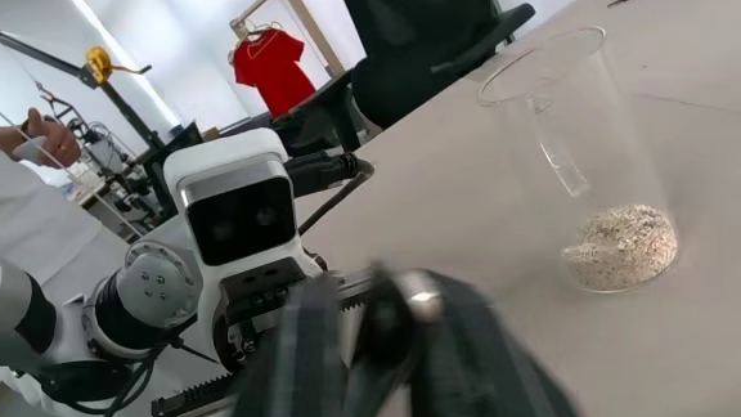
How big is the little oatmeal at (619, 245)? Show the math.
Real span ≈ 4.1 cm
Edge pixels: (602, 211), (638, 283)
Apparent span = √((638 - 602)² + (283 - 211)²) = 80 px
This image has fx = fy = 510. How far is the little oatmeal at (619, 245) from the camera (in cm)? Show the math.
Distance = focal length × real span / apparent span = 510 × 4.1 / 80 = 26.1 cm
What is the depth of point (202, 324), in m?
0.222
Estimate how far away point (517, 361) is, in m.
0.067
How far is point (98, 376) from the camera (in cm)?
34.6
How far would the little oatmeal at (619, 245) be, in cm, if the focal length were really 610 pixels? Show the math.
Distance = focal length × real span / apparent span = 610 × 4.1 / 80 = 31.3 cm
